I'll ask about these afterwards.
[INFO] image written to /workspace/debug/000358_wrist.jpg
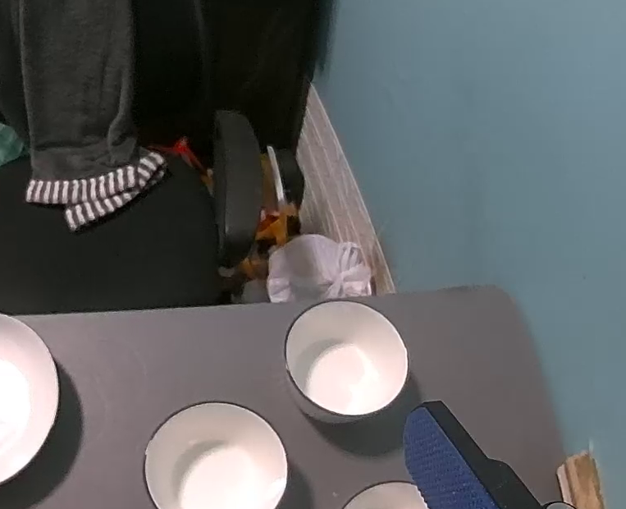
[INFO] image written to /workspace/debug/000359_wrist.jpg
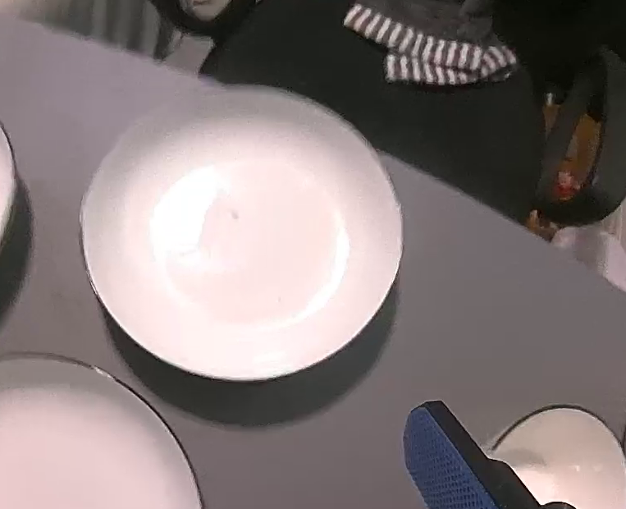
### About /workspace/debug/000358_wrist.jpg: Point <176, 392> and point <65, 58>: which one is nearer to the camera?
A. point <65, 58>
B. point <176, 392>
B. point <176, 392>

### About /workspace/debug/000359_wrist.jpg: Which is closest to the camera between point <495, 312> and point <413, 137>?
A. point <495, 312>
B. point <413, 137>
A. point <495, 312>

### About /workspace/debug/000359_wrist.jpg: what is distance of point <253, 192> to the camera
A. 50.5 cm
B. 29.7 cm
B. 29.7 cm

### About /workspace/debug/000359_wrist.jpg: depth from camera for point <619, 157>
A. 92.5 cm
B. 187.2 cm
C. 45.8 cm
C. 45.8 cm

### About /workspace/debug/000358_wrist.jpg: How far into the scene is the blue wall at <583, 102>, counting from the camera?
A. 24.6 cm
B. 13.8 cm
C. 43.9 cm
C. 43.9 cm

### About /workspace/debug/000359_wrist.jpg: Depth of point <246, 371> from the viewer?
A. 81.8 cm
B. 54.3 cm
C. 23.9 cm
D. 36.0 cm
C. 23.9 cm

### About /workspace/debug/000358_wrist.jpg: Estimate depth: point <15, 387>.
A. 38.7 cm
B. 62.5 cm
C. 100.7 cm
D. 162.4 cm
A. 38.7 cm

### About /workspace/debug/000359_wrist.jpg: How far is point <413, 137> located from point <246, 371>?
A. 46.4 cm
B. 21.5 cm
A. 46.4 cm

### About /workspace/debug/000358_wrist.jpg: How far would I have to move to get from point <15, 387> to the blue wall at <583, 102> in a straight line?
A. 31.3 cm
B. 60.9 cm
B. 60.9 cm

